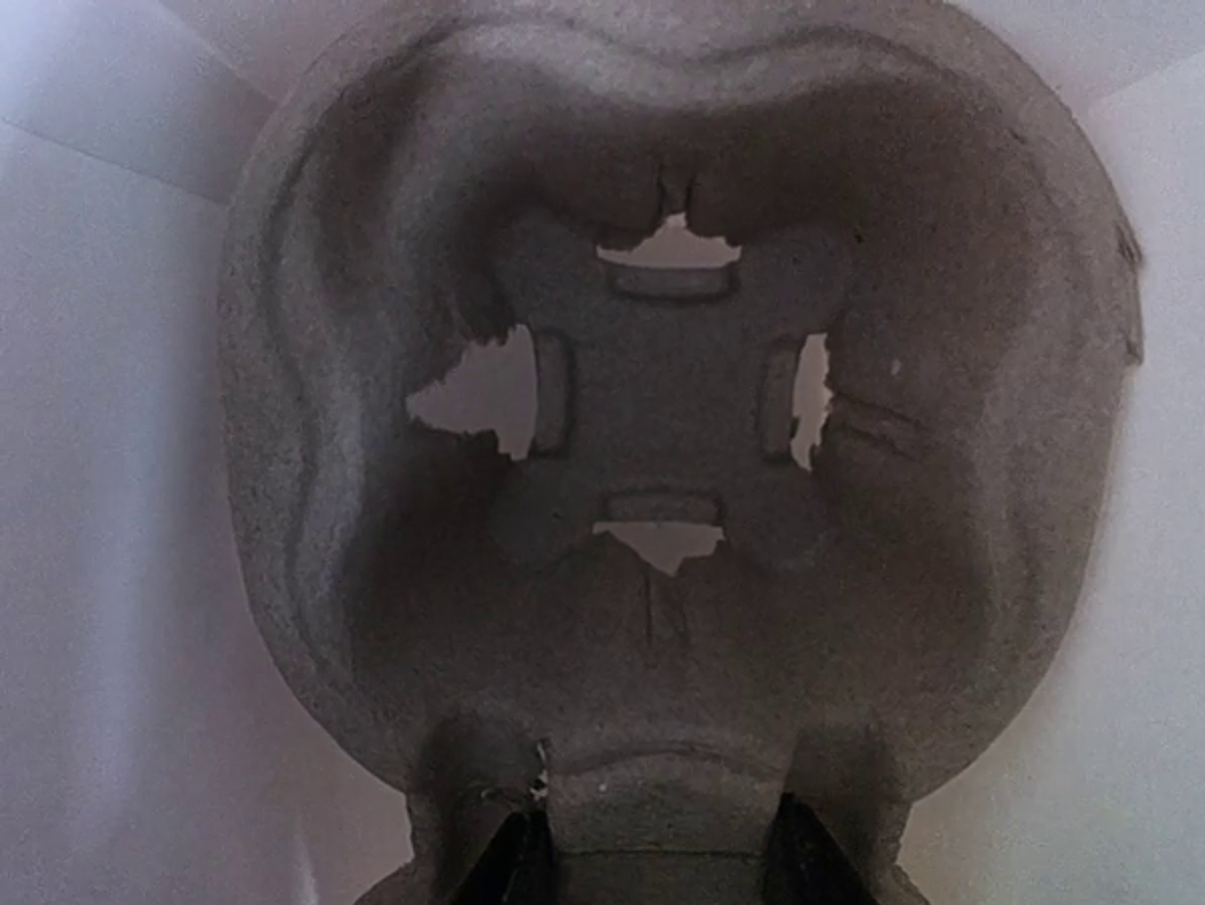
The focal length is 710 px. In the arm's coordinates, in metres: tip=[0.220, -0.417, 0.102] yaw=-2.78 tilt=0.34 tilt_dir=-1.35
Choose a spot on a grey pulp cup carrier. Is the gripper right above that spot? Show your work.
Grey pulp cup carrier: at (665, 404)
Spot straight below the gripper: (655, 837)
Gap right in the image ~ 0.004 m
Gap up in the image ~ 0.062 m
Image right, in the arm's axes = (cos(yaw), sin(yaw)) = (cos(-2.78), sin(-2.78)) = (-0.935, -0.354)
Image up, in the arm's axes = (-sin(yaw), cos(yaw)) = (0.354, -0.935)
Move = gap right * image right + gap up * image up = 0.004 * (-0.935, -0.354) + 0.062 * (0.354, -0.935) = (0.018, -0.059) m
Goal = tip + move = (0.220, -0.417) + (0.018, -0.059) = (0.238, -0.476) m
Distance to move = sqrt(0.018**2 + (-0.059)**2) = 0.062 m
Lined up (within 0.02 m)? 0.062 >= 0.02, so no
